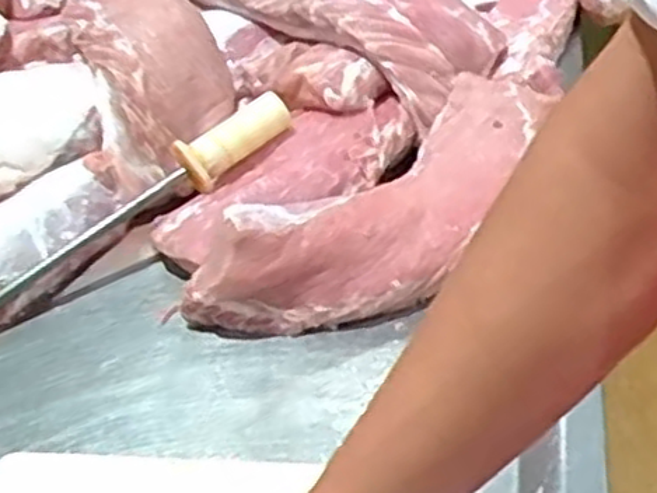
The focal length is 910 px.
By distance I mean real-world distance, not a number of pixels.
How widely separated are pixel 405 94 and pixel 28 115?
33.8 cm

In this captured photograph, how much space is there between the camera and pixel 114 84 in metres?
0.820

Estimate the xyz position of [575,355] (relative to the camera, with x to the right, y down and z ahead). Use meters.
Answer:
(0.091, 0.040, 0.340)

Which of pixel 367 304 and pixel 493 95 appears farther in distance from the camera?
pixel 493 95

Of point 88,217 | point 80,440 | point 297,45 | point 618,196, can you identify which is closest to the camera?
point 618,196

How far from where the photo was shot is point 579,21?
1001 mm

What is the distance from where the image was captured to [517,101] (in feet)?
2.636

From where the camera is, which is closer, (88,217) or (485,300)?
(485,300)

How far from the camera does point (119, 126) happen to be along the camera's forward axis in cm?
81.5

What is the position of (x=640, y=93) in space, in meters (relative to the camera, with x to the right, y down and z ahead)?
(0.109, -0.053, 0.320)

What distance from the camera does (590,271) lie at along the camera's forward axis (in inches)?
12.94

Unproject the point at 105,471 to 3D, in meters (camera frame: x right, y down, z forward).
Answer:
(-0.143, 0.144, 0.579)

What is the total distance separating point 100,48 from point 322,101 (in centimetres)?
21.4

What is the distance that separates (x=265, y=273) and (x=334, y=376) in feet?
0.297

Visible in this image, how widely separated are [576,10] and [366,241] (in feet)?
1.506

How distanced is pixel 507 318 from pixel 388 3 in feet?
1.907

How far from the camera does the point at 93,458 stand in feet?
1.902

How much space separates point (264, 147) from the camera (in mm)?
797

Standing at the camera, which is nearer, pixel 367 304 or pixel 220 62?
pixel 367 304

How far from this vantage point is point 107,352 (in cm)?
69.6

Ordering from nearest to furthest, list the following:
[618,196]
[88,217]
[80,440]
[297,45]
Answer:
1. [618,196]
2. [80,440]
3. [88,217]
4. [297,45]

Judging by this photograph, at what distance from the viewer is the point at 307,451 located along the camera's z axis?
58.9 cm

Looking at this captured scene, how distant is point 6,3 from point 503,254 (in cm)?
82.5
